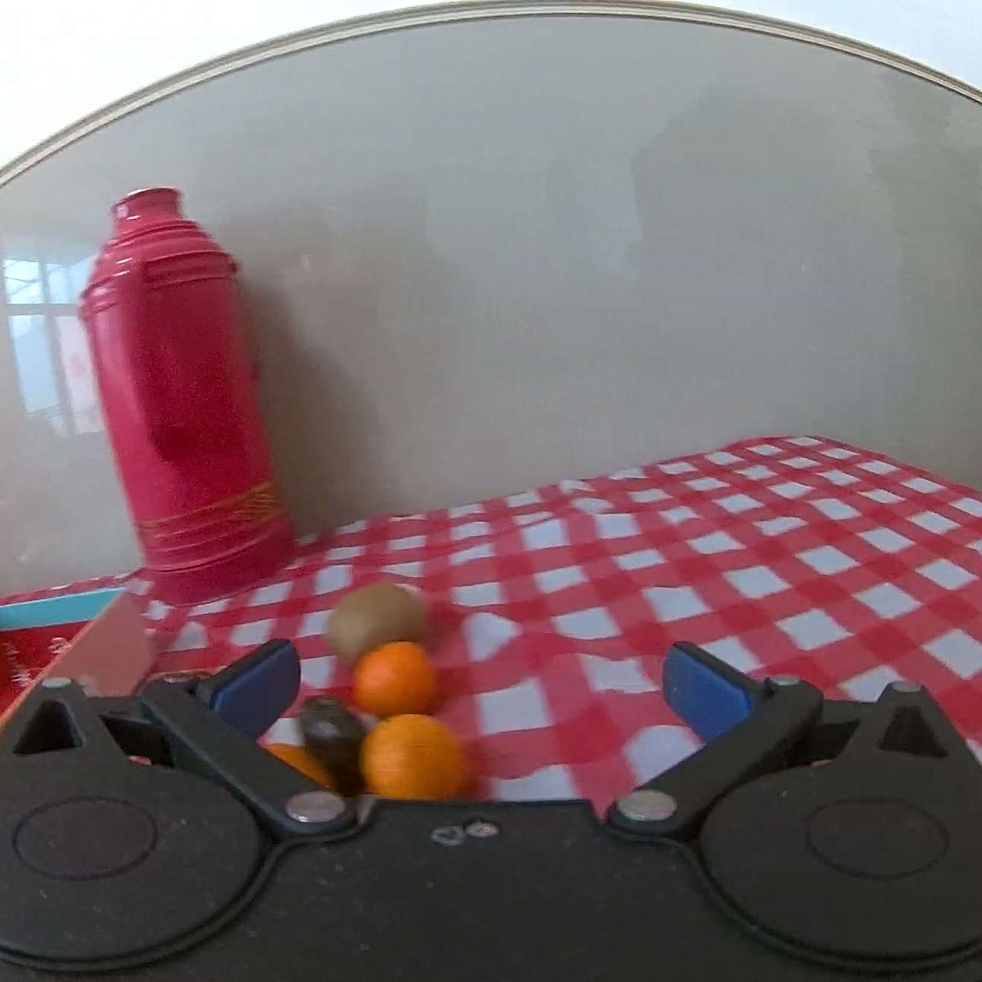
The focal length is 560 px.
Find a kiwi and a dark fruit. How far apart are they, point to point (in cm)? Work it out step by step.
Kiwi: at (378, 615), depth ≈ 29.0 cm
Dark fruit: at (331, 731), depth ≈ 20.1 cm
Gap across the image ≈ 3.1 cm
Depth gap = 29.0 - 20.1 = 8.9 cm
Total distance = sqrt(gap across the image^2 + depth gap^2) = sqrt(3.1^2 + 8.9^2) = 9.4 cm
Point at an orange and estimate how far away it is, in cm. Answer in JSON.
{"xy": [412, 755], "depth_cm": 18.6}
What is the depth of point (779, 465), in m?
0.494
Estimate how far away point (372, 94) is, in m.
0.459
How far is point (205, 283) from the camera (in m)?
0.391
